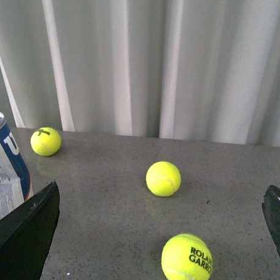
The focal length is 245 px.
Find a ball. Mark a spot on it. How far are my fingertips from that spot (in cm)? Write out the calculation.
Where the fingertips would meet: pixel (156, 190), depth ~ 10.0 cm
Ball: pixel (186, 256), depth ~ 30.3 cm
Forward = object depth - fingertip depth = 30.3 - 10.0 = 20.3 cm
Right of the fingertips ~ 5.3 cm
Down from the fingertips ~ 12.9 cm
Total distance = sqrt(forward**2 + right**2 + down**2) = sqrt(20.3**2 + 5.3**2 + 12.9**2) = 24.6 cm
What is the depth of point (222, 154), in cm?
61.6
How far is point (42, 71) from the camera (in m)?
0.653
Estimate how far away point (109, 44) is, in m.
0.573
